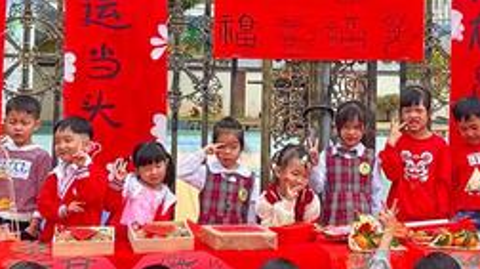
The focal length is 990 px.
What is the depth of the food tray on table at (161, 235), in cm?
421.9
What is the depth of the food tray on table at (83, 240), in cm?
411.1
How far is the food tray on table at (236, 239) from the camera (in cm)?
427.3
